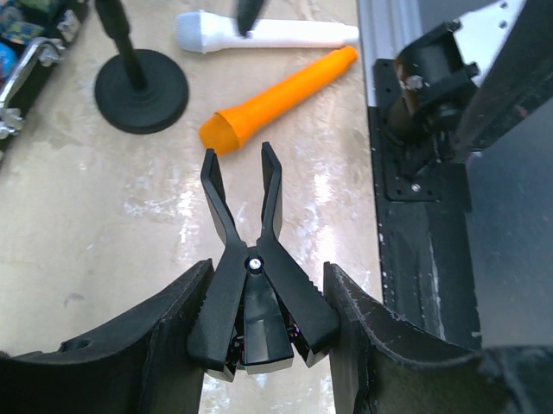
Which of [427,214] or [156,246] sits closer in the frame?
[156,246]

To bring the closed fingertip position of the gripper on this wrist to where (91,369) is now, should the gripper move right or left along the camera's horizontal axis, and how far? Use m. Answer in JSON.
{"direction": "left", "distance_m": 0.023}

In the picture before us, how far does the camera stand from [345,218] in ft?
1.46

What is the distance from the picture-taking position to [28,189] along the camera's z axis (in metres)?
0.41

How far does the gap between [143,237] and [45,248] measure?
3.92 inches

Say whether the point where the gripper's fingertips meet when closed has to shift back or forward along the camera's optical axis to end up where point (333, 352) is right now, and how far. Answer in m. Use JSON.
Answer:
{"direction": "back", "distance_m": 0.039}

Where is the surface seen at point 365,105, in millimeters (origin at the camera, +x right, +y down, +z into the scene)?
(119, -135, 491)

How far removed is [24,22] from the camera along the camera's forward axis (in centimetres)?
43.5

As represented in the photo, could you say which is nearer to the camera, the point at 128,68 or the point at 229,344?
the point at 229,344

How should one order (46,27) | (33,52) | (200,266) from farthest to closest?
1. (46,27)
2. (33,52)
3. (200,266)

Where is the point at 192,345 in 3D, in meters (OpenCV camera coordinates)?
(-0.023, 0.039, 0.104)

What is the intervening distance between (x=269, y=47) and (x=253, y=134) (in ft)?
0.42

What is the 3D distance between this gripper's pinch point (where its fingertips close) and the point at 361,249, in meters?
0.31

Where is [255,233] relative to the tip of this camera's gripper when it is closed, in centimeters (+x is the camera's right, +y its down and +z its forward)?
(-2.1, 0.5, 27.9)

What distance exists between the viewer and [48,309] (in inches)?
15.03

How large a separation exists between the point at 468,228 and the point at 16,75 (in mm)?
531

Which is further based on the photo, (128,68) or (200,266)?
(128,68)

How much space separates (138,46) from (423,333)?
0.51 meters

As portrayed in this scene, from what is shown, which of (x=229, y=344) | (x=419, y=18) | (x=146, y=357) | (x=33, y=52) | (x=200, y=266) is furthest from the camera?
(x=419, y=18)

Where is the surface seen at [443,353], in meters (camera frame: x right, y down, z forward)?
(0.030, 0.026, 0.064)

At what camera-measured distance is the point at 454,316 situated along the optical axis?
418mm

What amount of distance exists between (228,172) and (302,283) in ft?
1.13

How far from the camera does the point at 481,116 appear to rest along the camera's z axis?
10.3cm

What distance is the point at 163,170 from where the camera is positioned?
43.5 cm

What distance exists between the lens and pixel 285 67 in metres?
0.49

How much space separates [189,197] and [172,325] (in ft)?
1.15

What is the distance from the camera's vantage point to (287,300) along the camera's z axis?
0.356 feet
